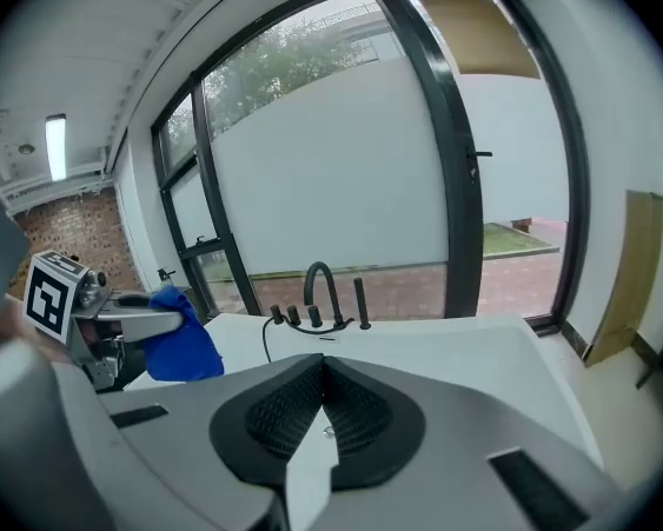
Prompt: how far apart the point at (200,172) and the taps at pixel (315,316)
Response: Approx. 56.8 in.

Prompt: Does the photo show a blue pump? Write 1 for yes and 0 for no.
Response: 0

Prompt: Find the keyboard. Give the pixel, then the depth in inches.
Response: Not in frame.

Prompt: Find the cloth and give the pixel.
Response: (181,344)

